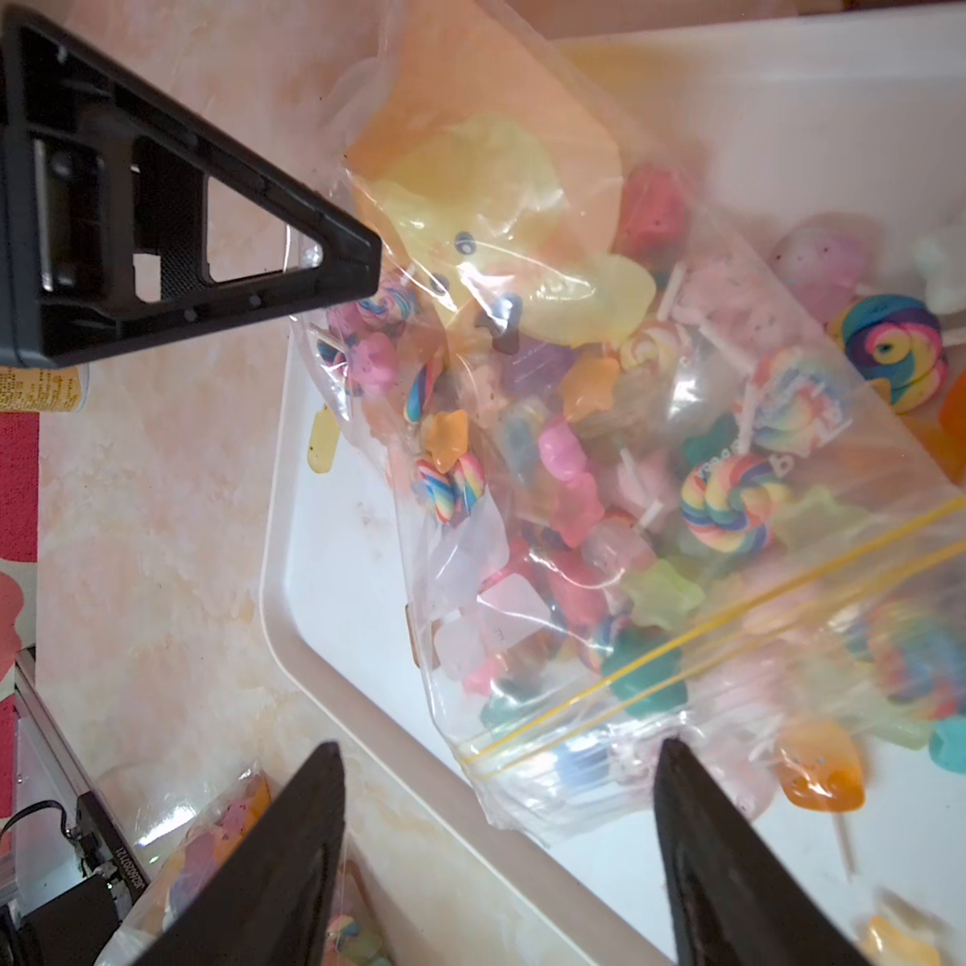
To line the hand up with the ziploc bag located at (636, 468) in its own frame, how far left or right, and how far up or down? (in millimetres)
Right by 39 mm / up by 20 mm
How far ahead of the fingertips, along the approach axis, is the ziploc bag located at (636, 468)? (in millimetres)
72 mm
